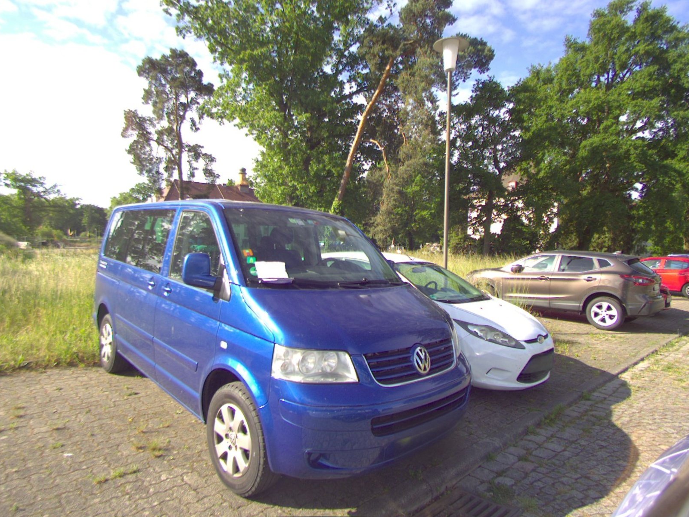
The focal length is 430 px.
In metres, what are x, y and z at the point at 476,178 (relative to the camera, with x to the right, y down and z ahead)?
(11.52, -6.73, 38.05)

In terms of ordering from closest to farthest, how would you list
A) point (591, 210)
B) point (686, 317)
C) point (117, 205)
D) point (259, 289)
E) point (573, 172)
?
point (259, 289)
point (117, 205)
point (686, 317)
point (591, 210)
point (573, 172)

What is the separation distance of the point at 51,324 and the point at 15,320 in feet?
3.53

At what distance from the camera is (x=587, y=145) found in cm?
4511

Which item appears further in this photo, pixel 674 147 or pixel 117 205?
pixel 674 147

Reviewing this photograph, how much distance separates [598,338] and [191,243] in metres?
7.75

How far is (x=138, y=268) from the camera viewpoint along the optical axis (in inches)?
165

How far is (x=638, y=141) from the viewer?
131ft

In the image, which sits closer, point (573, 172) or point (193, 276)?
point (193, 276)

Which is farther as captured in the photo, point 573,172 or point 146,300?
point 573,172

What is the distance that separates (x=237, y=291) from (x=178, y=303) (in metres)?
0.85

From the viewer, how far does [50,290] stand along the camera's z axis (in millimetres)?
6179

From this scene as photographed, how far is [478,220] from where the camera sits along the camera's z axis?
47.8m

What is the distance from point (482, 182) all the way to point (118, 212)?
42933 millimetres

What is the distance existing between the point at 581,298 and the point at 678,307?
5706 millimetres

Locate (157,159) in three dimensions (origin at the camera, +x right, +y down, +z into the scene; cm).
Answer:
(-2010, -1028, 4475)

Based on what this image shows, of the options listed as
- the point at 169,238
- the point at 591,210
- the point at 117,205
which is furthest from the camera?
the point at 591,210

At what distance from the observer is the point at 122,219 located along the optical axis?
16.1ft

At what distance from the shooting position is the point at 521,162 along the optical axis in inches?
1813

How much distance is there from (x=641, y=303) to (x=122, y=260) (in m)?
9.45

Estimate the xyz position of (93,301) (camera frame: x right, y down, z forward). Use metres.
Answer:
(-3.38, 0.56, 5.57)

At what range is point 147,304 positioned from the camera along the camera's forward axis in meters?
3.87

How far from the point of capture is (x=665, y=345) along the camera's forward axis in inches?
304
